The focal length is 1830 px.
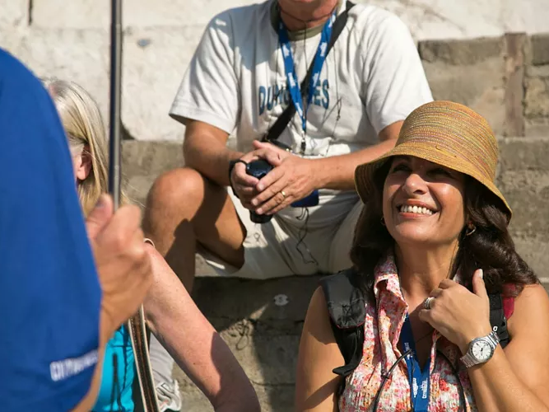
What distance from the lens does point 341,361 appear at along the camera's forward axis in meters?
4.62

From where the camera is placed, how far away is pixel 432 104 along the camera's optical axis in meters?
5.06

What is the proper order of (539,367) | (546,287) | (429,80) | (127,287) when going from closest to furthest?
(127,287) → (539,367) → (546,287) → (429,80)

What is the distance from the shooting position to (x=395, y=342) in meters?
4.55

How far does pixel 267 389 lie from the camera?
5.95 m

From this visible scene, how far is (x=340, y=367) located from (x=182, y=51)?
5154 millimetres

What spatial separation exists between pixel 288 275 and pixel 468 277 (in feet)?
5.59

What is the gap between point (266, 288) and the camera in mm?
6328

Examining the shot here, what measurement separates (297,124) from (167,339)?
2518 mm

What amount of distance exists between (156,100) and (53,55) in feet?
2.09

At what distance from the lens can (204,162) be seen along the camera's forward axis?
6.09 metres

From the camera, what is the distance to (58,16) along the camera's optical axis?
9.77 m

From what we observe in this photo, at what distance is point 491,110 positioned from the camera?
848 cm

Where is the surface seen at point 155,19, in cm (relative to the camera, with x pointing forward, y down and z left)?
(968, -98, 63)

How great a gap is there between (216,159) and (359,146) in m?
0.66

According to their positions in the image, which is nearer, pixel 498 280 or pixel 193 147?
pixel 498 280

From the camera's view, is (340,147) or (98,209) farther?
(340,147)

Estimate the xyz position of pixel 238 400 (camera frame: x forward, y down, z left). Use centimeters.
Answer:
(393, 42, 8)

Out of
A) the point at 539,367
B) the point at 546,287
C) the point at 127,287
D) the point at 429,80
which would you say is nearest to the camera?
the point at 127,287

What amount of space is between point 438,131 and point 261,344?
1513 millimetres

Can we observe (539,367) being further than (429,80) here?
No

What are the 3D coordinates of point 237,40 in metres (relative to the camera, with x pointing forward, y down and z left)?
(6.69, -0.60, 0.14)

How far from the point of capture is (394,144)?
5939 mm
